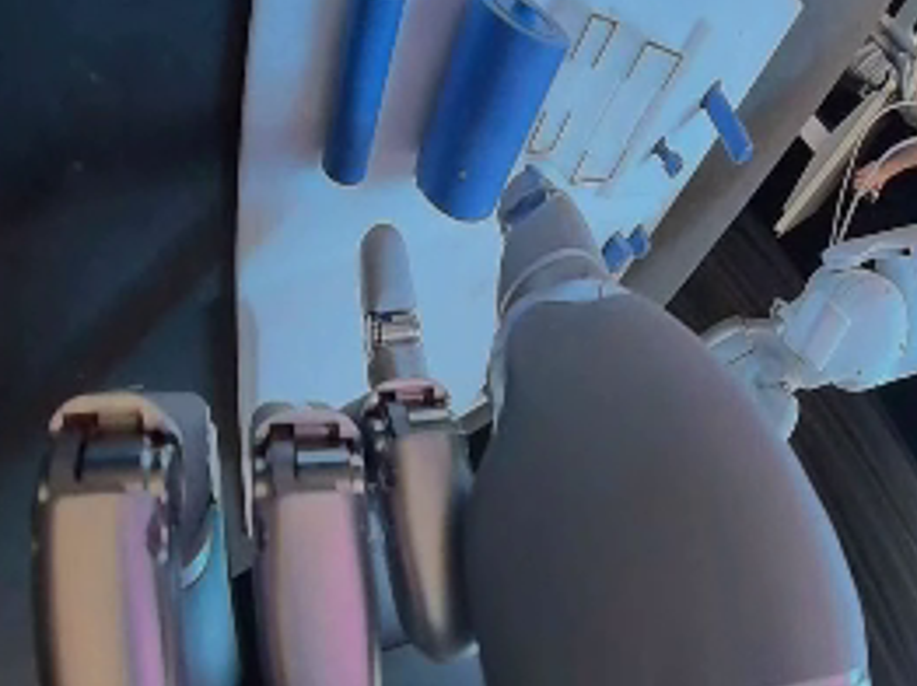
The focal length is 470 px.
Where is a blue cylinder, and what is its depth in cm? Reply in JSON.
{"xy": [505, 57], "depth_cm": 12.0}
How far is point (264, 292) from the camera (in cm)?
15.9
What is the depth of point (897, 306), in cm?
31.0
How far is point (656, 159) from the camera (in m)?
0.297
